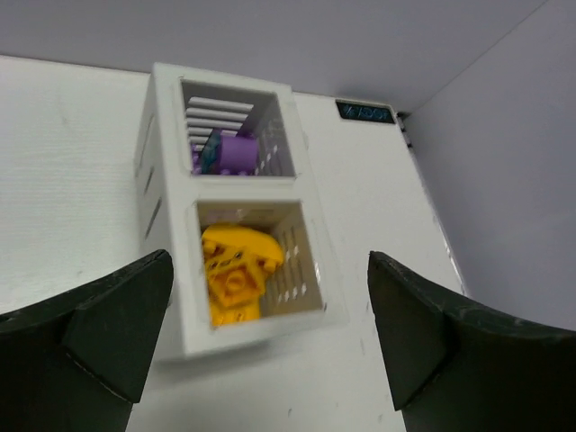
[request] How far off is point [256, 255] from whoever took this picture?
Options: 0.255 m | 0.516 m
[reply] 0.255 m
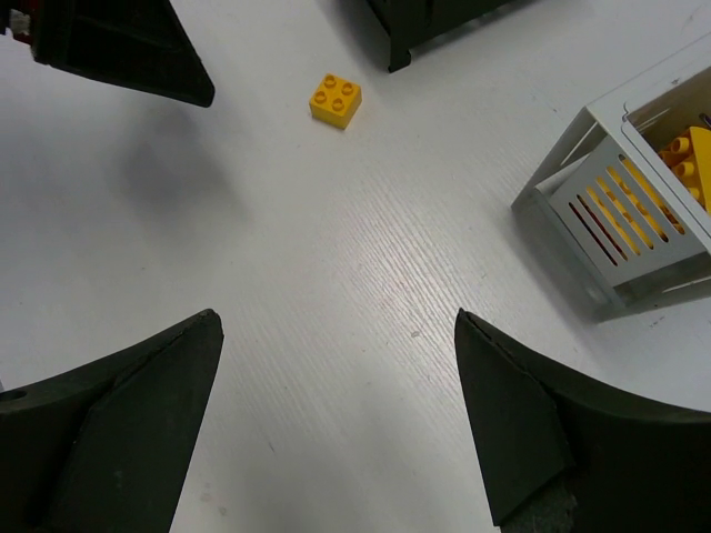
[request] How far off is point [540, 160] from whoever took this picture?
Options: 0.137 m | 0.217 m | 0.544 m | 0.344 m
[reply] 0.344 m
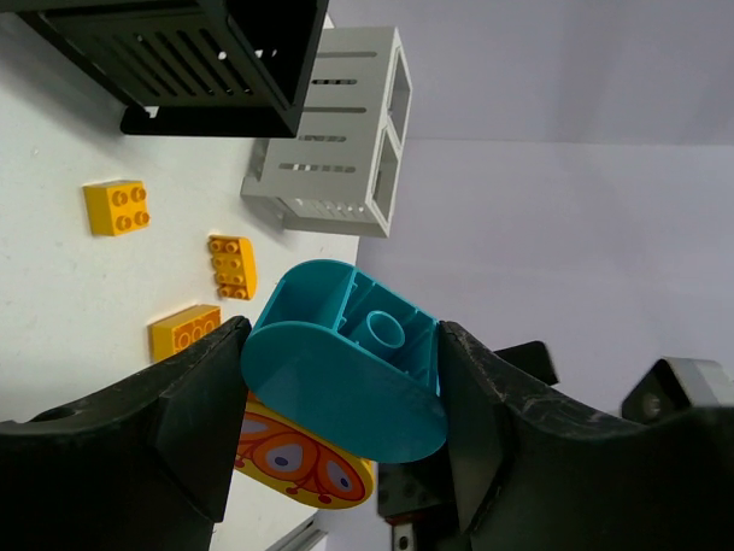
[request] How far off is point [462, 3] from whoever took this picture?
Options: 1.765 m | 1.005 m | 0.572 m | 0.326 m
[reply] 0.572 m
